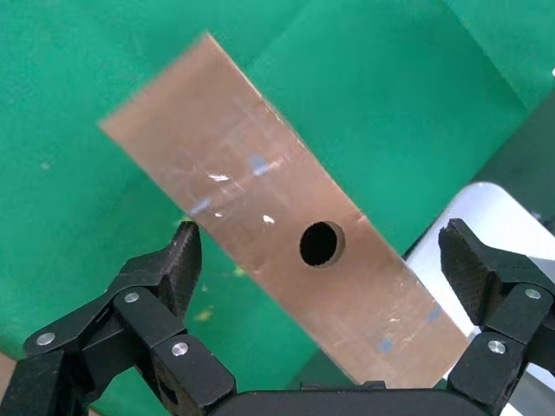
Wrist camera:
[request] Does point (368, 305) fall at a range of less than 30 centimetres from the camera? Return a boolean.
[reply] True
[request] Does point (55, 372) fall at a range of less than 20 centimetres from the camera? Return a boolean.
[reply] True
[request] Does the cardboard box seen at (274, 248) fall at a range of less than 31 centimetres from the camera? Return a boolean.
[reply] True
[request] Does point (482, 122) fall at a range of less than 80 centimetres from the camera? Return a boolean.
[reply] True
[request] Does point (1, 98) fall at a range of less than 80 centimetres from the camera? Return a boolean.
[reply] True
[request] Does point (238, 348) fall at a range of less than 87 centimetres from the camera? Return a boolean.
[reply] True
